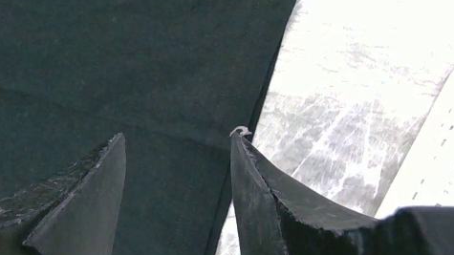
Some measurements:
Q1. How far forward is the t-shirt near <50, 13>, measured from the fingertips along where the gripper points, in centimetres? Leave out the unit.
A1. 10.1

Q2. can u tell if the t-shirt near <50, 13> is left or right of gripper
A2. left

